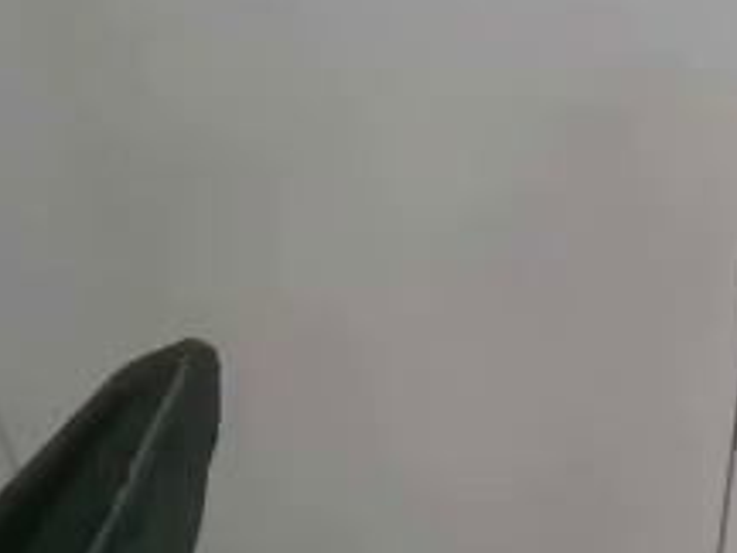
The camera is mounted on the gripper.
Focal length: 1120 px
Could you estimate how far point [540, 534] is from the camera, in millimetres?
Around 720 millimetres.

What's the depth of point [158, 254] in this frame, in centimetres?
That's 59.6 centimetres.

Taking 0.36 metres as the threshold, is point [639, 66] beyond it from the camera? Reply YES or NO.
YES

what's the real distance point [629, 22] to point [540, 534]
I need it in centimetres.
Roughly 37.4 centimetres.

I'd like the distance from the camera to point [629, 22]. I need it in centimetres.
Somewhere near 46.8 centimetres.

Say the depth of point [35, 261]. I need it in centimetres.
About 60.8 centimetres.

